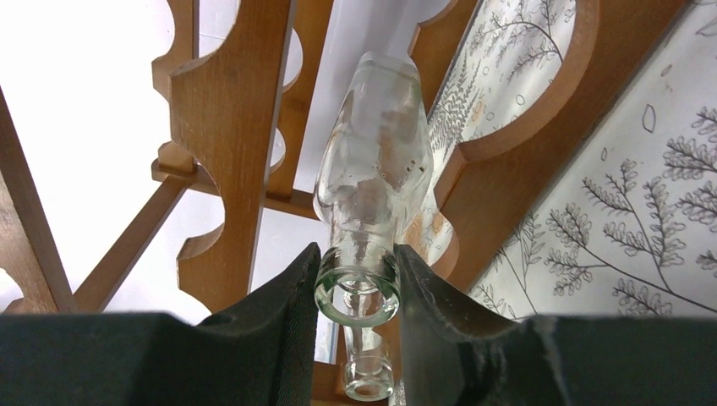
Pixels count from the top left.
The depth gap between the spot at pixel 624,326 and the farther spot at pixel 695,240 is 57 mm.
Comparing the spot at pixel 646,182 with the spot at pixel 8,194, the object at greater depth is the spot at pixel 8,194.
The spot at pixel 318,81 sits 414 mm from the camera.
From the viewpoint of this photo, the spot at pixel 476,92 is 258 mm away.
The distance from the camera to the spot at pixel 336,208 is 143 mm.
